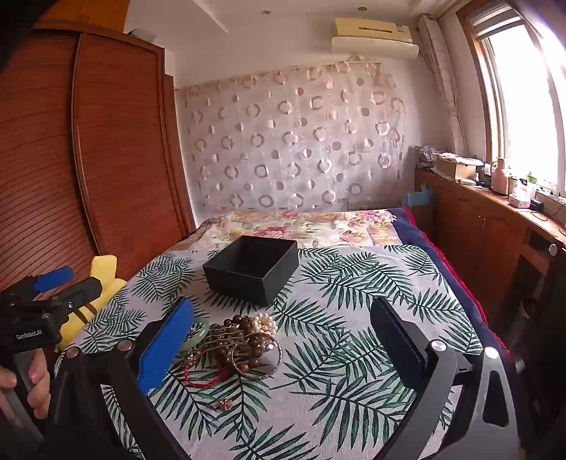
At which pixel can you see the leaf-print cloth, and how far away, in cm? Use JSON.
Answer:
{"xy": [354, 354], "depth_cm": 22.9}

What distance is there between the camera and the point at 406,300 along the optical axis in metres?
0.293

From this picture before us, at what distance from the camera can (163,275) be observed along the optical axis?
45.4cm

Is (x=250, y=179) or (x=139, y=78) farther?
(x=250, y=179)

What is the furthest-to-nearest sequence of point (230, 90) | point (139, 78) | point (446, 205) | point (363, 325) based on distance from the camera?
point (230, 90)
point (446, 205)
point (139, 78)
point (363, 325)

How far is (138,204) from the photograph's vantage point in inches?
39.82

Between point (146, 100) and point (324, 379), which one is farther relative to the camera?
point (146, 100)

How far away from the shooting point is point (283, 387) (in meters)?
0.202

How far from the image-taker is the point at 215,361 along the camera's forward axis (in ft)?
0.789

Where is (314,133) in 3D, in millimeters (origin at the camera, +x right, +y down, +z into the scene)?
(314, -1019, 1918)

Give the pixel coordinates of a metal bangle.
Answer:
(264, 357)

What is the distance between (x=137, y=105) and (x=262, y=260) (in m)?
1.227

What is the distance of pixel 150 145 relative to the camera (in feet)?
3.508

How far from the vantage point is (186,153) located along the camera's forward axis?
2.156 meters

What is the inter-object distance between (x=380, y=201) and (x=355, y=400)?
2.180m

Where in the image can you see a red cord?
(203, 380)

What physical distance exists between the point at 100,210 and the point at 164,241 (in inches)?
20.85

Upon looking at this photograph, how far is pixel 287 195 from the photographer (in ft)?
7.285

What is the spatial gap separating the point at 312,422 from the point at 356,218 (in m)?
1.341

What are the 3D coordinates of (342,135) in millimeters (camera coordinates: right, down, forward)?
(578, -996, 1878)
